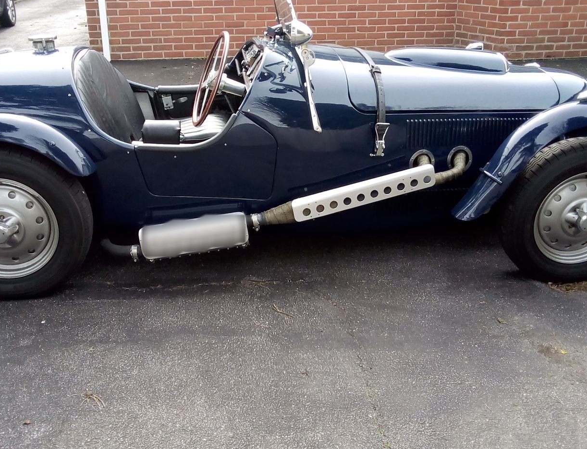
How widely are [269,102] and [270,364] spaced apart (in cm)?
132

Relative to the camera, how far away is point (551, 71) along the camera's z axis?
148 inches

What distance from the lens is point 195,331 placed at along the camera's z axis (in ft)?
9.69

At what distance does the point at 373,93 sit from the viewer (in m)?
3.27

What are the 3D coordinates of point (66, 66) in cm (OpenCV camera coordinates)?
(-122, -85, 315)

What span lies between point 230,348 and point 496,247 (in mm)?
1893

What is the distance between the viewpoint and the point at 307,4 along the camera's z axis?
8.18 m

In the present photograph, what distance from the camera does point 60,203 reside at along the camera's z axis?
2939mm

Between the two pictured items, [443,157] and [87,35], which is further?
[87,35]

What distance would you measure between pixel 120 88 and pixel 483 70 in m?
2.24

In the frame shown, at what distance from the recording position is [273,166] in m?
3.20

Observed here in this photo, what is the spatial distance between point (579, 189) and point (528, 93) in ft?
2.03

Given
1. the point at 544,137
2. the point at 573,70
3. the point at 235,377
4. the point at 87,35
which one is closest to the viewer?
the point at 235,377

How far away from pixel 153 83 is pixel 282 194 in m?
4.46

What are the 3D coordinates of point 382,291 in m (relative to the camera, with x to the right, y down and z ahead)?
(0.48, 0.36, 3.31)

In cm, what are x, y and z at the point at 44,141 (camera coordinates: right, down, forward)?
(-121, -40, 286)

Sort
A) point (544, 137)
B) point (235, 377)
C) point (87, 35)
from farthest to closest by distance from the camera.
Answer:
point (87, 35), point (544, 137), point (235, 377)

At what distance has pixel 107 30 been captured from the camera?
7946mm

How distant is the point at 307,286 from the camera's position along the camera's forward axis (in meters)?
3.34

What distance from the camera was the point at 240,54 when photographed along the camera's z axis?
12.7 ft

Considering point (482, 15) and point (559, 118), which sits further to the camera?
point (482, 15)

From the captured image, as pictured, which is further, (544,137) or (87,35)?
(87,35)

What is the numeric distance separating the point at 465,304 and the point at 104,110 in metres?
2.22
